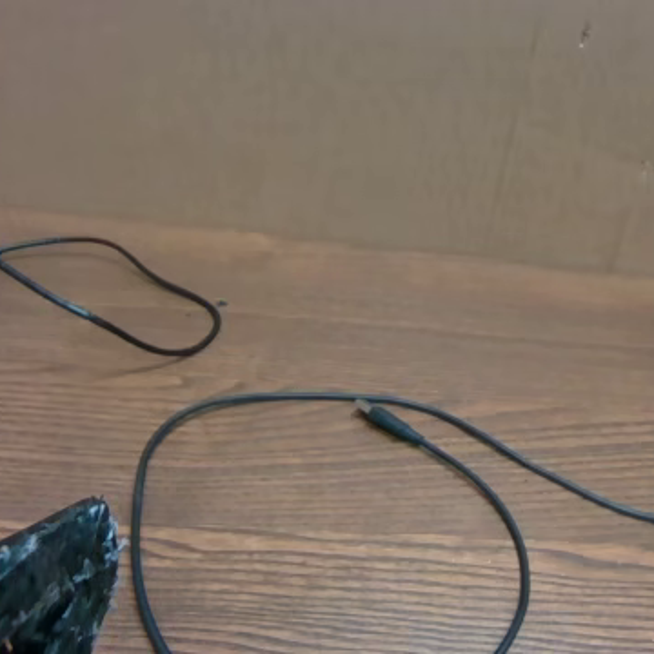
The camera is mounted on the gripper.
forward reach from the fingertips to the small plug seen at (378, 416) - 9.4 in.
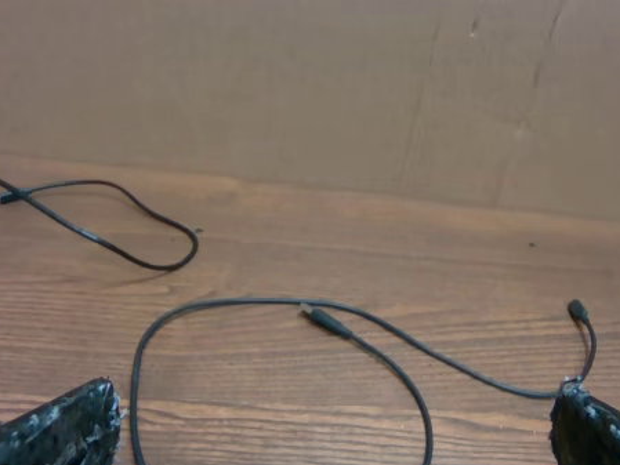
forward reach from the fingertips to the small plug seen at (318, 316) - 9.4 in.
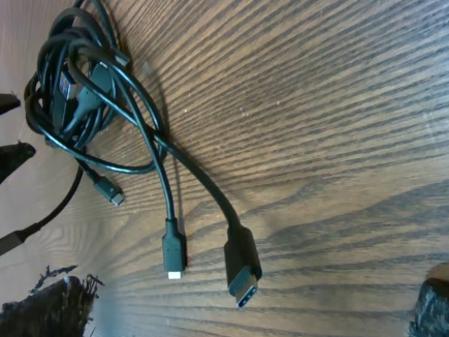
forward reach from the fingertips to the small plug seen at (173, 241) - 3.5 in.
